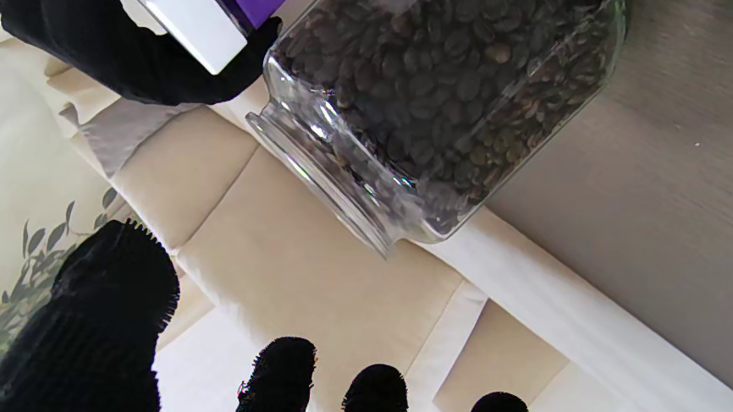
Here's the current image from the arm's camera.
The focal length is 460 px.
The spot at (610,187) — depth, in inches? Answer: 12.6 in, roughly.
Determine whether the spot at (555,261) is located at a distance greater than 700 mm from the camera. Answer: No.
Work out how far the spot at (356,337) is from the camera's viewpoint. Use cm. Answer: The camera is 46.8 cm from the spot at (356,337).
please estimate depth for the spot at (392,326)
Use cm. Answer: Estimated at 46.9 cm.
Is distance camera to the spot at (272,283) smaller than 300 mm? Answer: No.
